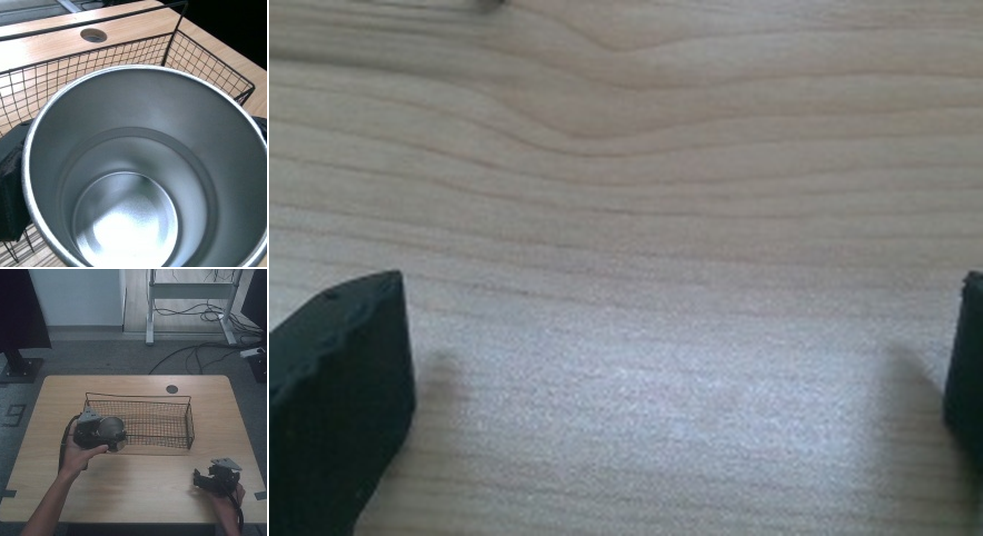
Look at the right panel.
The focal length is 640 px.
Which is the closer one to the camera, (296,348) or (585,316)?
(296,348)

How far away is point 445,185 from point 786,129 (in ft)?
0.227

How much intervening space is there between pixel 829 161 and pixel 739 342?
1.69 inches

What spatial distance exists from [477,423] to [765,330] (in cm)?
5.1

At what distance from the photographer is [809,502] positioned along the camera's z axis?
98 mm

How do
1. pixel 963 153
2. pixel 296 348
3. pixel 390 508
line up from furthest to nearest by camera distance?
pixel 963 153 > pixel 390 508 > pixel 296 348

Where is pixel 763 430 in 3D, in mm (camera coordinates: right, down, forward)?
(22, 26, 102)

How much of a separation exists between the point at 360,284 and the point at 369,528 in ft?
0.132

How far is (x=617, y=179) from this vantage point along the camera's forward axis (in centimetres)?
12.3

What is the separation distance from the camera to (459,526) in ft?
0.314

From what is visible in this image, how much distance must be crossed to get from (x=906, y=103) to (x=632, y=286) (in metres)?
0.071

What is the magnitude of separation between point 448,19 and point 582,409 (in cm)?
9.5

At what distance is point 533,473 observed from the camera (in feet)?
0.326

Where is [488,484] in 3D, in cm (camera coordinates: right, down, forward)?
(-2.1, 3.4, 9.8)

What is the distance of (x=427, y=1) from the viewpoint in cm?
14.6

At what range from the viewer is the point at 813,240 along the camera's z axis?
11.8 centimetres

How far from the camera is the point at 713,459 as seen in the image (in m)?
0.100

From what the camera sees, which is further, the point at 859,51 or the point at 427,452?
the point at 859,51

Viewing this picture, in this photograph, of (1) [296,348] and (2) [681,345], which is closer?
(1) [296,348]

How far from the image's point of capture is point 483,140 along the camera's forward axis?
12.7 cm

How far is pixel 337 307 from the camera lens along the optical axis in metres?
0.073

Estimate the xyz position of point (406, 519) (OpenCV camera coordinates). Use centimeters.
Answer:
(-3.3, 3.8, 9.6)

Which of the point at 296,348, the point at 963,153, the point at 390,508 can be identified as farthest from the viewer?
the point at 963,153
